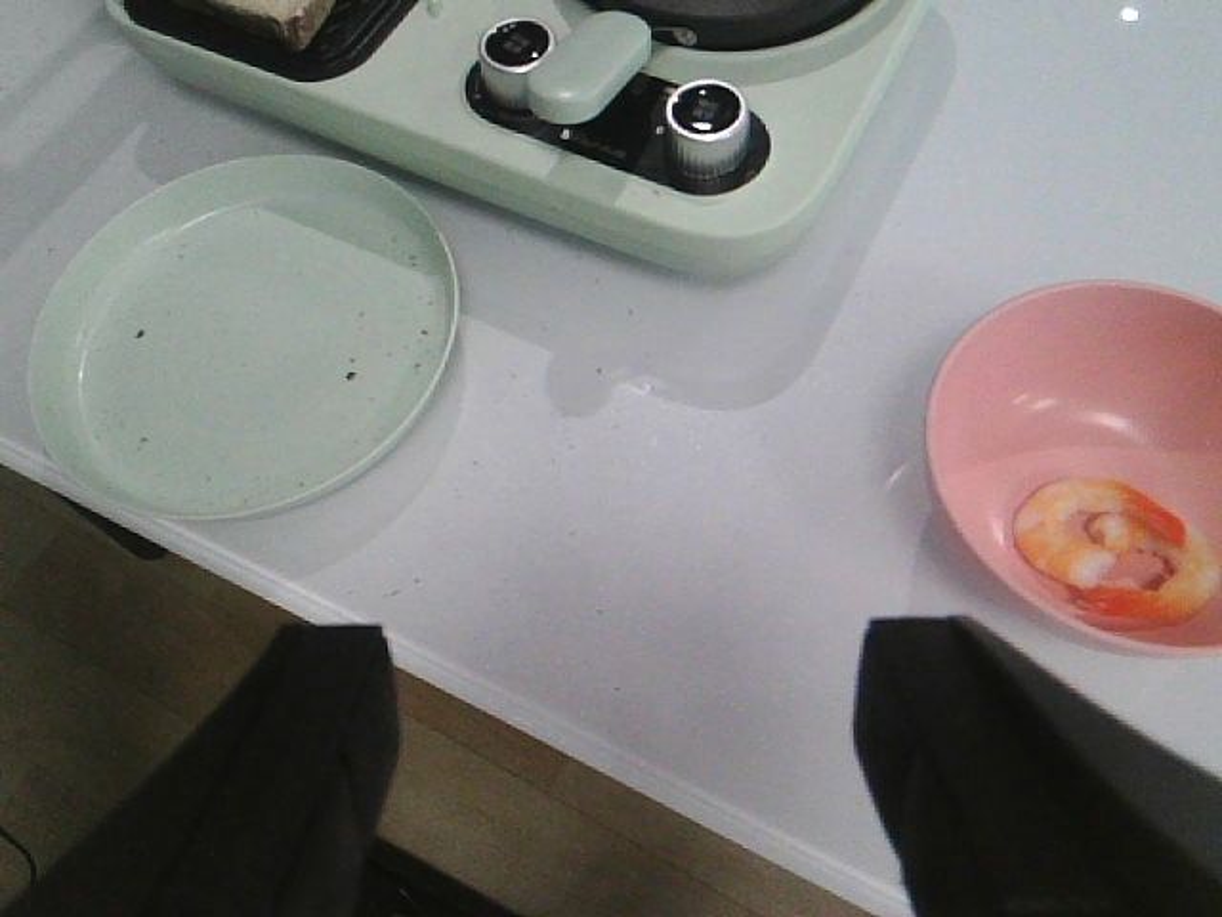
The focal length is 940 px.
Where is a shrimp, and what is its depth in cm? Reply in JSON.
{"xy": [1079, 524], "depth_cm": 34.3}
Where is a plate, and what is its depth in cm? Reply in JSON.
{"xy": [243, 342], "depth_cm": 41.8}
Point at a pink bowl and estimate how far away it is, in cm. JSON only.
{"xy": [1093, 377], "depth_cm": 35.4}
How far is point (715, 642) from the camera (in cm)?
34.9
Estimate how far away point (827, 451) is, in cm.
38.0
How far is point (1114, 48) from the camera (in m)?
0.469
